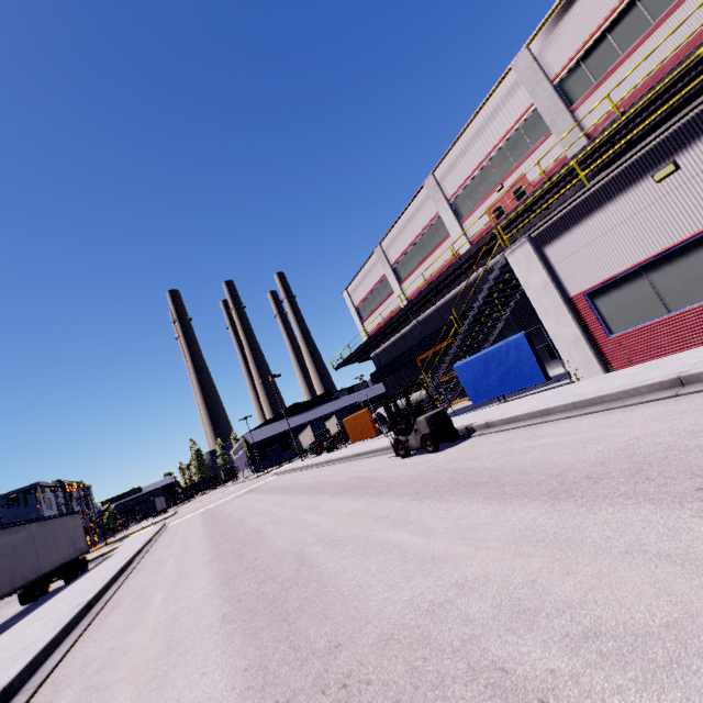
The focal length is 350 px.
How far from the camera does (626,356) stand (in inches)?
400

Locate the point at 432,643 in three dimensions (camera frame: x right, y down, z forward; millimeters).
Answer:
(648, 2342, 2822)

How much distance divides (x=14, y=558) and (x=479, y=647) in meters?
21.2

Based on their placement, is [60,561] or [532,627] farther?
[60,561]

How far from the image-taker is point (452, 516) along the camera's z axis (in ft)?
17.3

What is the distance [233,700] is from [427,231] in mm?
26831

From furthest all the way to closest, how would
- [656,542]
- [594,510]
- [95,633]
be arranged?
1. [95,633]
2. [594,510]
3. [656,542]

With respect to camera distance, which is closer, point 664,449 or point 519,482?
point 664,449

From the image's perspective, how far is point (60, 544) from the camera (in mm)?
19875

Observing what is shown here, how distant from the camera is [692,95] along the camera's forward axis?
1298cm

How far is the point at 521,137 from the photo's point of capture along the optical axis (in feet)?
61.7

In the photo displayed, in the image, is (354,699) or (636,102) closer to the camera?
(354,699)

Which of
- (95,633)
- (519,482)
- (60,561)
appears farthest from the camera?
(60,561)

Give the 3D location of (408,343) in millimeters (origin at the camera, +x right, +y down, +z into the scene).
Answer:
(5072, -739, 31516)

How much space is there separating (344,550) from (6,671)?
21.4 feet

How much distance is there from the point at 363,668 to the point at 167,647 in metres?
3.79

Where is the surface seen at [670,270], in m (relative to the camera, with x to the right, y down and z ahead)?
(8.13, -2.06, 8.95)

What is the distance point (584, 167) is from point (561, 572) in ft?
58.1

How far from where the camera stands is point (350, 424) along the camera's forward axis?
2580 cm

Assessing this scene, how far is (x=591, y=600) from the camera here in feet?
8.39

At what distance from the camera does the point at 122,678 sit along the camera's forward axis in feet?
15.2

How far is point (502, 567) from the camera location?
11.3ft

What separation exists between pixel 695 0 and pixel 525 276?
1178 cm
